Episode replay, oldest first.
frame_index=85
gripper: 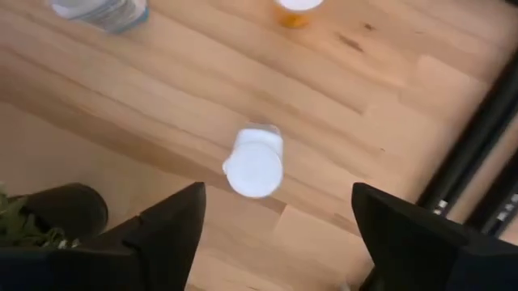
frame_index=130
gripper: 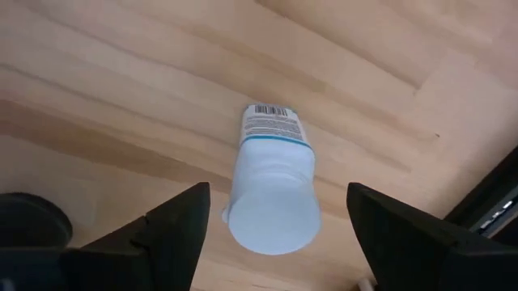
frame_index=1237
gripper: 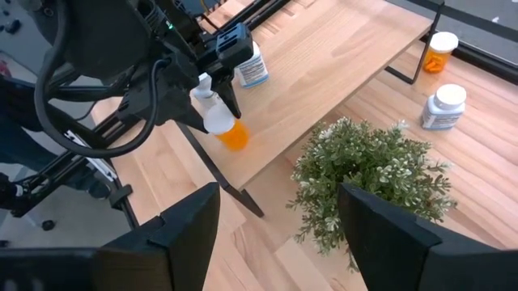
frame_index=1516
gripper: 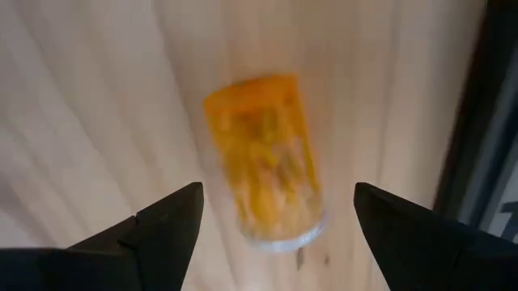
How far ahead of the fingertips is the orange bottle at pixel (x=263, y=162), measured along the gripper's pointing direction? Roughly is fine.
2 centimetres
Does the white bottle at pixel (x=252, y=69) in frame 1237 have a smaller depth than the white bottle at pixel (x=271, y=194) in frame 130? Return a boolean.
false
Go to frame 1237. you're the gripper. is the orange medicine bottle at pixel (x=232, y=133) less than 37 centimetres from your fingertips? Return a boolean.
true
